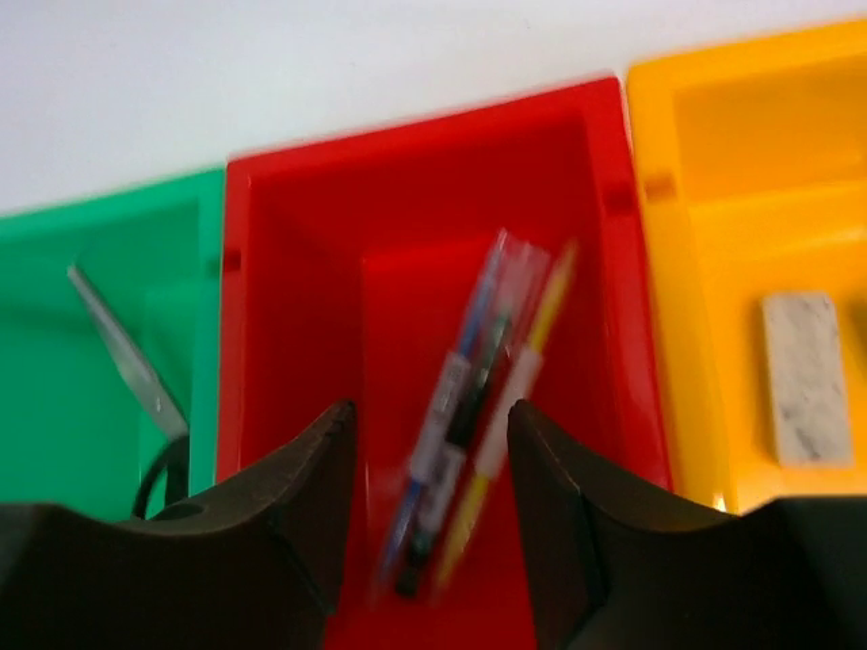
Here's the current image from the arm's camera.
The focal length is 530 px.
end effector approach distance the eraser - 0.015 meters
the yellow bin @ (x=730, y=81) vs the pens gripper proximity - The pens
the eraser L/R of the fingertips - Right
